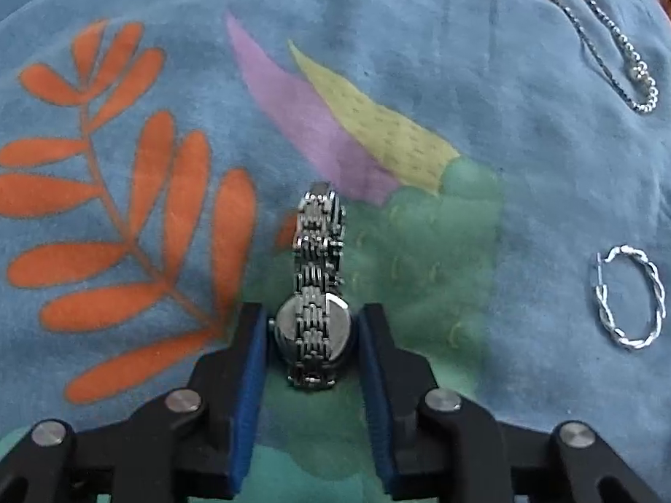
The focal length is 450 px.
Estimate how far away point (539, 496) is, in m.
0.06
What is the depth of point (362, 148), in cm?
13.9
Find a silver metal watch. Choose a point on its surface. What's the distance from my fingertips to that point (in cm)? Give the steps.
Where the fingertips would meet: at (313, 316), depth ≈ 13.1 cm
Silver metal watch: at (317, 292), depth ≈ 11.4 cm
Ahead = object depth - fingertip depth = 11.4 - 13.1 = -1.7 cm
Right of the fingertips ≈ 0.1 cm
Down from the fingertips ≈ -1.1 cm
Distance = √(ahead² + right² + down²) = √((-1.7)² + 0.1² + (-1.1)²) = 2.0 cm
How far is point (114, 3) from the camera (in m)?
0.15
